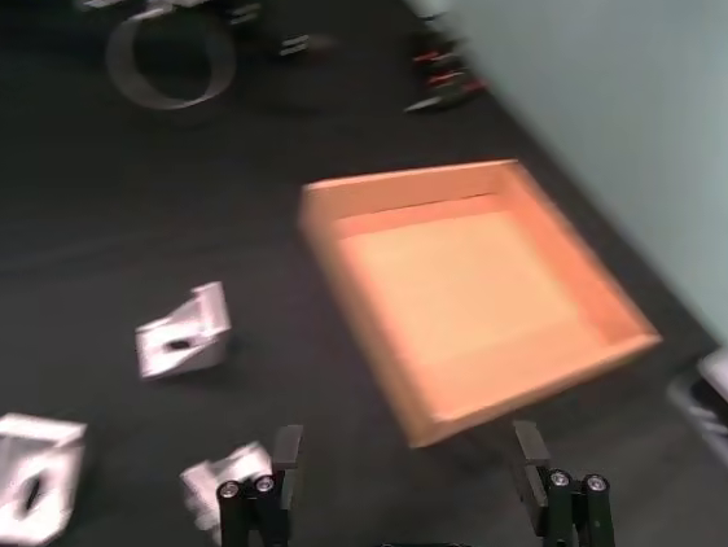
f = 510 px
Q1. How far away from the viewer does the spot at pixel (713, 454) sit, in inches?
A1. 15.0 inches

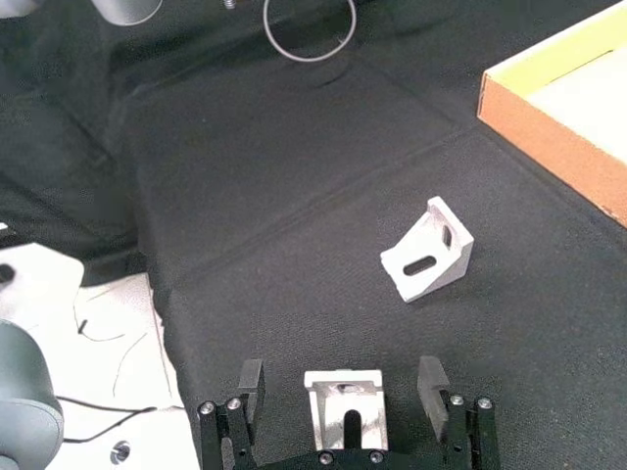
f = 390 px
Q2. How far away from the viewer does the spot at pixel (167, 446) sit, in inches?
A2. 28.4 inches

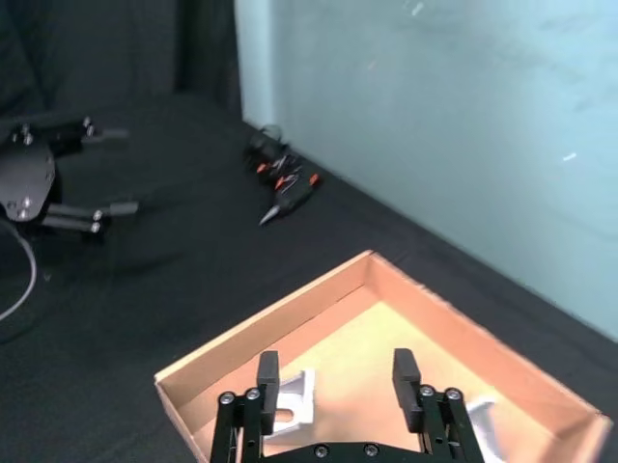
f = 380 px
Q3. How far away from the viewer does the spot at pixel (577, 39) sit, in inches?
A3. 19.3 inches

